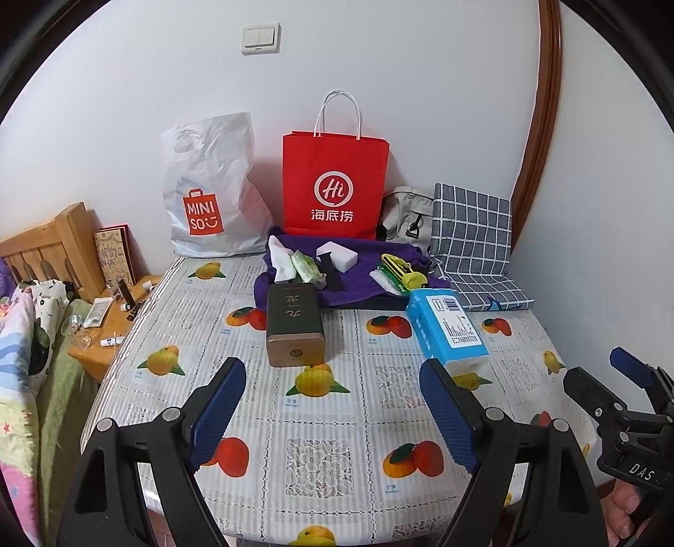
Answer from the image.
### Give me the direct distance from point column 170, row 105 to point column 198, row 324. (in inches) A rough figure will do. Format: JSON
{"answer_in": 22}

### Looking from the camera, how much further away is point column 461, row 142 than point column 198, row 324 in inches? A rough figure will do. Format: JSON
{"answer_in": 6}

### Tell me which of point column 170, row 105 and point column 218, row 458 sits nearer to the lens. Format: JSON
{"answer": "point column 218, row 458"}

### Depth of point column 236, row 330 from the viewer in inches? A rough figure will do. Format: JSON
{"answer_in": 16}

### how far away is point column 449, row 303 from the camera in this shot
(in inches) A rough figure will do. Format: JSON
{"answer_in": 17}

### Now find how far point column 461, row 142 is from point column 236, row 330. (in inches) A rough figure will do. Format: JSON
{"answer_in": 28}

### Does the gap between the lens and point column 467, row 436 exceed 5 inches? Format: JSON
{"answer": false}

